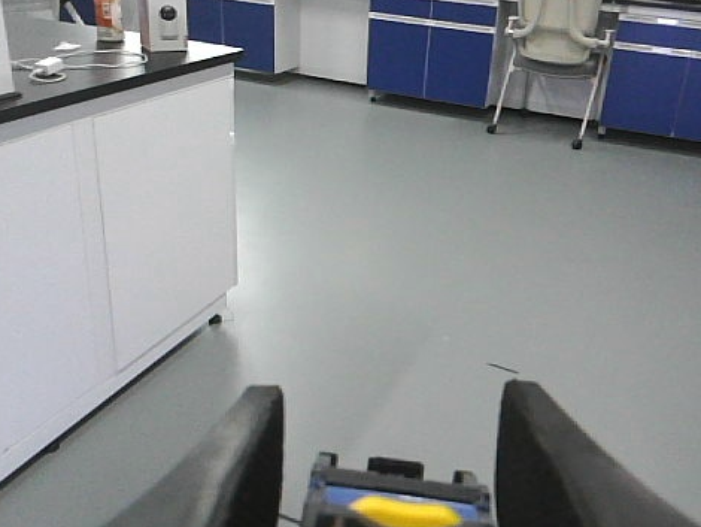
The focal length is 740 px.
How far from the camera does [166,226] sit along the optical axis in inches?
71.93

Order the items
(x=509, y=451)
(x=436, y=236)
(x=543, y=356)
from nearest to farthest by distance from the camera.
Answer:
(x=509, y=451)
(x=543, y=356)
(x=436, y=236)

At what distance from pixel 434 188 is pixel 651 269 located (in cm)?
103.6

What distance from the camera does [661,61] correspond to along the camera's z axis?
385.5 centimetres

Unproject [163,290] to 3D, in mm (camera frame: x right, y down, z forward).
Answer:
(-467, 67, 1884)

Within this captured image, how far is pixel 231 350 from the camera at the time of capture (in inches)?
81.05

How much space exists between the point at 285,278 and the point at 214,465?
2.37 m

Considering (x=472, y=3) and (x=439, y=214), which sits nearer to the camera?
(x=439, y=214)

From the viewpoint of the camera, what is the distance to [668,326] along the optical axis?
7.391 ft

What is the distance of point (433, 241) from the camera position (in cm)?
276.9

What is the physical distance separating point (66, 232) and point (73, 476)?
1.695ft

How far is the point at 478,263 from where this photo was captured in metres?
2.61

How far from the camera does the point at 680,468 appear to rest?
1669mm

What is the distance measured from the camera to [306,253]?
8.644 ft

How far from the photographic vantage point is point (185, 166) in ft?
6.05

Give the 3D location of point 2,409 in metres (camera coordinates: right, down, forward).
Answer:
(-0.674, 0.284, 1.491)

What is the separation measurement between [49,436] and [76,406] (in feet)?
0.28

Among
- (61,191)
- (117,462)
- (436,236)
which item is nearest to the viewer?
(61,191)

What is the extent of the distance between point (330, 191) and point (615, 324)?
4.606 ft

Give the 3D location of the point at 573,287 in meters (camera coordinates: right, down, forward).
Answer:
(0.753, 0.081, 2.470)

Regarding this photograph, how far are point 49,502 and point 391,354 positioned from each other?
2.992 ft

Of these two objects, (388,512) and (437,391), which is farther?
(437,391)

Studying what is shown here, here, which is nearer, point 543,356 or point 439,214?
point 543,356
